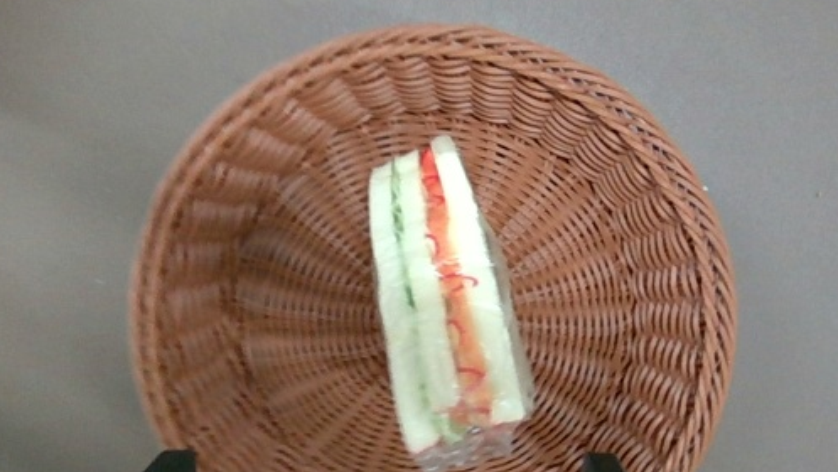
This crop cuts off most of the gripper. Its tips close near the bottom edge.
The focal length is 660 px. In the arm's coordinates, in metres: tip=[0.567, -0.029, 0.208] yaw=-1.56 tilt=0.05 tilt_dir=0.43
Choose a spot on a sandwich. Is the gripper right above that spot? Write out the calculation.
Sandwich: pixel (447, 302)
Where the gripper would land: (415, 360)
Gap right in the image: about 0.012 m
Gap up in the image: about 0.020 m
Image right, in the arm's axes = (cos(yaw), sin(yaw)) = (cos(-1.56), sin(-1.56)) = (0.011, -1.000)
Image up, in the arm's axes = (-sin(yaw), cos(yaw)) = (1.000, 0.011)
Move = gap right * image right + gap up * image up = 0.012 * (0.011, -1.000) + 0.020 * (1.000, 0.011) = (0.020, -0.012) m
Goal = tip + move = (0.567, -0.029) + (0.020, -0.012) = (0.587, -0.041) m
Distance to move = sqrt(0.020^2 + (-0.012)^2) = 0.023 m
Lined up (within 0.02 m)? 0.023 >= 0.02, so no
